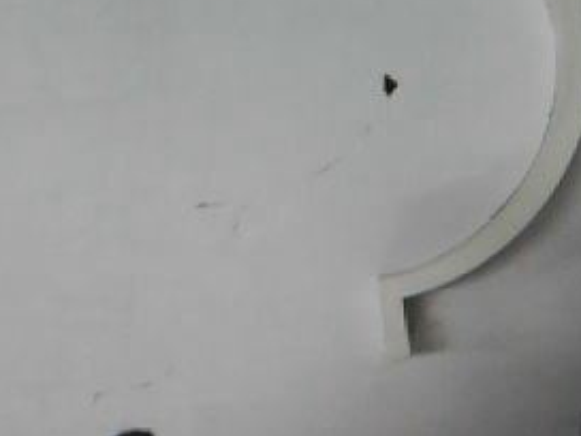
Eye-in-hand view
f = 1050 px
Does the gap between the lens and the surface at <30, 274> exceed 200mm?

yes

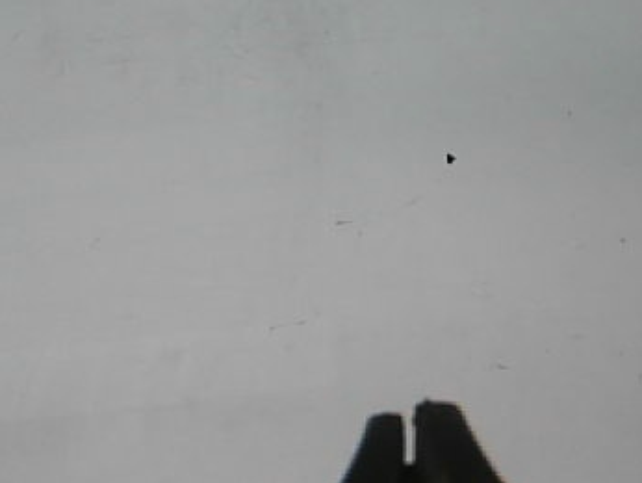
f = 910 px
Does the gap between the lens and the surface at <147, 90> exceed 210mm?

yes

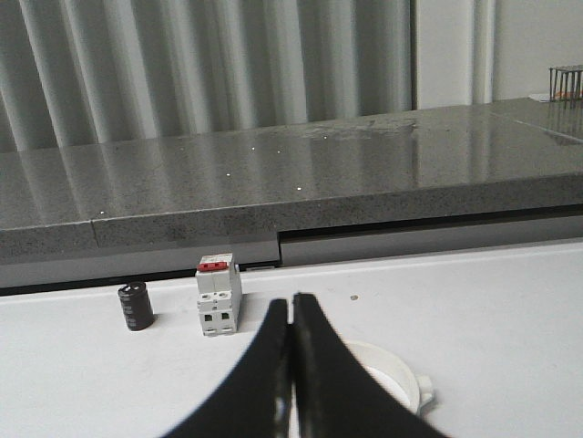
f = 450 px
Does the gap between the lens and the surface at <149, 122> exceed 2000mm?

no

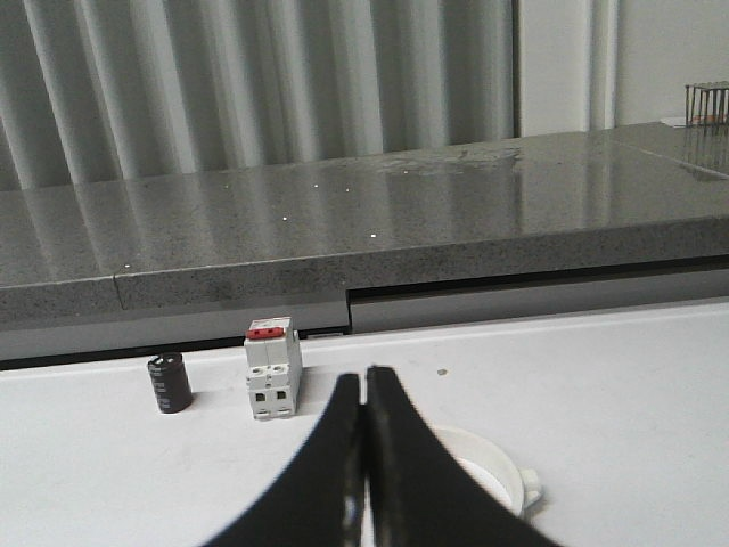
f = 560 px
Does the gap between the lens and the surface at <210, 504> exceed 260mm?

yes

